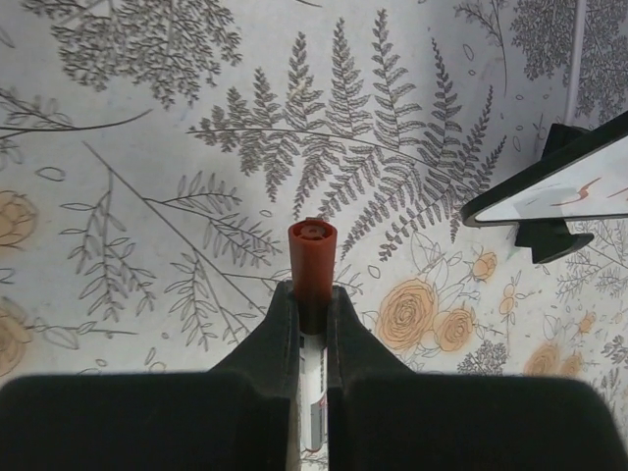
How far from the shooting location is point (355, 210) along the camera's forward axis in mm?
183

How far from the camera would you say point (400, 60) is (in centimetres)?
17.4

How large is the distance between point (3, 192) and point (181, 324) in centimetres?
7.1

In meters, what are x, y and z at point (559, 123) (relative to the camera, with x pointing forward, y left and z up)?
(0.233, -0.138, 0.063)

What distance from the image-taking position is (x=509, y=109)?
211 millimetres

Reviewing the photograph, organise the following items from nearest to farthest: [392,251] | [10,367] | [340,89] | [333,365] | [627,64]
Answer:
[333,365], [10,367], [340,89], [392,251], [627,64]

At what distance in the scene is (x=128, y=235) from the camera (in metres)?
0.14

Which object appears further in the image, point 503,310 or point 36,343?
point 503,310

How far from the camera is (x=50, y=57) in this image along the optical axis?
4.74 inches

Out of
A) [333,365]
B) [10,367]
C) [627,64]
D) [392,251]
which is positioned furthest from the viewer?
[627,64]

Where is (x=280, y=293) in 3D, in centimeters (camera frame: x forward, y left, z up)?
(12.8, 1.0, -1.8)

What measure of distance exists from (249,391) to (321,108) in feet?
0.47

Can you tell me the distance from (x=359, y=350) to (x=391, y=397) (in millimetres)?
55

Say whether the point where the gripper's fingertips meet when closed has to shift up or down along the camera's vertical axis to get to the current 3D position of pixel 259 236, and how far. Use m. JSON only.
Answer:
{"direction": "up", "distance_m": 0.020}

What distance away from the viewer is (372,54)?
0.17 meters

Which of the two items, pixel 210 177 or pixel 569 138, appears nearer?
pixel 210 177

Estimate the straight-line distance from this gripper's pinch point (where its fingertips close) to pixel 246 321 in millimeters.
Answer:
39

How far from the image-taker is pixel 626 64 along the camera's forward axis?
249 millimetres

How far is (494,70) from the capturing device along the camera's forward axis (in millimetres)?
199

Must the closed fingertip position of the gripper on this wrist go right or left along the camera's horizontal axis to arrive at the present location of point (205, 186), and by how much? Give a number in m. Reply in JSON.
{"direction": "left", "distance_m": 0.040}

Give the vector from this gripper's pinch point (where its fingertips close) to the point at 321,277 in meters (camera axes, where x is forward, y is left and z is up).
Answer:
(-0.039, -0.001, 0.009)

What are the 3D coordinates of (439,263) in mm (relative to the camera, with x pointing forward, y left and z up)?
(216, -64, -14)

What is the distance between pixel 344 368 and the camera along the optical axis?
0.250 feet

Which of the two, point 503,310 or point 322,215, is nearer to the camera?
point 322,215

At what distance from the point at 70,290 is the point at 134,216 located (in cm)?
3.2

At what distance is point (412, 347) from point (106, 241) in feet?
0.52
